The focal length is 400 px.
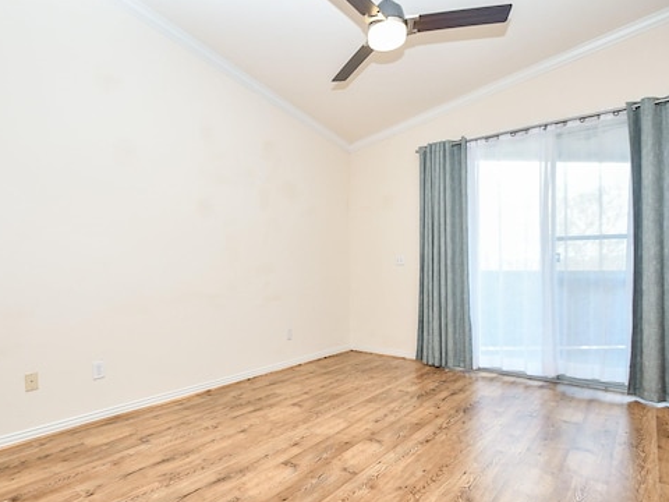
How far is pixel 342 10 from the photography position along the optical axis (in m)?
2.88

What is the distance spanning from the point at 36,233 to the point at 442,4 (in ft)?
10.1

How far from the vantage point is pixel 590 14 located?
121 inches

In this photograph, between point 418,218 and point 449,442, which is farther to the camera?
point 418,218

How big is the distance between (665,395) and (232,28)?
4.29 m

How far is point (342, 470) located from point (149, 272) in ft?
6.42

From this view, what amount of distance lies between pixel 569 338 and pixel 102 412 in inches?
147

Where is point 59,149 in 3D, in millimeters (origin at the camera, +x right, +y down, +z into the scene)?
(-1767, -646, 2513)

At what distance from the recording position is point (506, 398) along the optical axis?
10.6ft

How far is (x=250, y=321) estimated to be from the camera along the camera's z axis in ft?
12.4

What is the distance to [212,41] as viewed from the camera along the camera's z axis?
334 cm

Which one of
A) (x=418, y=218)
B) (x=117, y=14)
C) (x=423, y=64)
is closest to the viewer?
(x=117, y=14)

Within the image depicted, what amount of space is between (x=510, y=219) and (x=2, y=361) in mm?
4046

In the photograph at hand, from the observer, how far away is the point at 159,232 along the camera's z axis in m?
3.05

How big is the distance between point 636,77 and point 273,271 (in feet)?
11.3

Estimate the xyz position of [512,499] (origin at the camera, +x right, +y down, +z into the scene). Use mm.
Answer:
(785, 1106, 1816)

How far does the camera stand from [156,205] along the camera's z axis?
303cm

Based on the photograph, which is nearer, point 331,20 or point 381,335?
point 331,20

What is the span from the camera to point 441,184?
167 inches

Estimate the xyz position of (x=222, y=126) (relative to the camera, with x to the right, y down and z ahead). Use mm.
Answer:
(-1006, -1108, 3570)

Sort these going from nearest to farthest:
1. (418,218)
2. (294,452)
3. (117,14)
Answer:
(294,452) < (117,14) < (418,218)

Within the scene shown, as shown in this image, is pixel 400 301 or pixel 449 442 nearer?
pixel 449 442

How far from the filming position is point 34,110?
2411 millimetres
